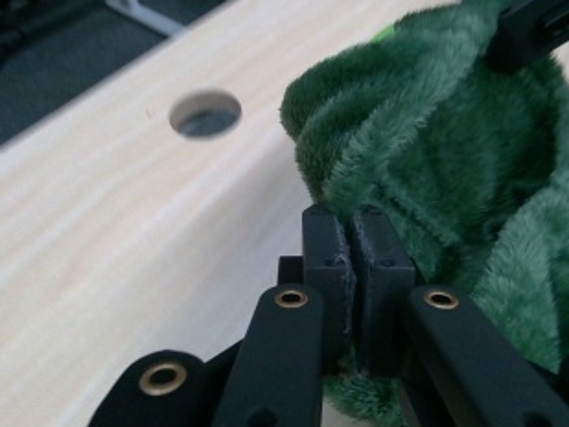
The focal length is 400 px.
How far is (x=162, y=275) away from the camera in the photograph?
211mm

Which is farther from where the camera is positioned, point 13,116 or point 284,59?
point 13,116

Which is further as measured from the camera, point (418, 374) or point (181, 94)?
point (181, 94)

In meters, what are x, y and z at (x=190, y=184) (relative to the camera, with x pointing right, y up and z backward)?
(-0.056, 0.017, -0.244)

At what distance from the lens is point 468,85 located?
0.459 ft

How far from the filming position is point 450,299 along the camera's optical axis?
0.230 feet

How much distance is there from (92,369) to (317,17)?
0.309 metres

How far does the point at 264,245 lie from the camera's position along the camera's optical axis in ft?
0.717

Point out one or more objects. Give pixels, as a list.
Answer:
- cloth [452,105]

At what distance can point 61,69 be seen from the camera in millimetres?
1407

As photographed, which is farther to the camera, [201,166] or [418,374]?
[201,166]

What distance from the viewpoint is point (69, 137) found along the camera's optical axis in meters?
0.271

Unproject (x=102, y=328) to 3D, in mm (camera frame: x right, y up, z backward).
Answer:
(-87, -55, -197)

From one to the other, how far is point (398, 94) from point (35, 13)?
6.422ft

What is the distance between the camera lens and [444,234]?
0.142 m

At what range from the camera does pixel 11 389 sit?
18.3 cm

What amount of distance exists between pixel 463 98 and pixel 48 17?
1.884m

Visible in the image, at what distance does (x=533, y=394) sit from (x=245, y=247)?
0.582ft
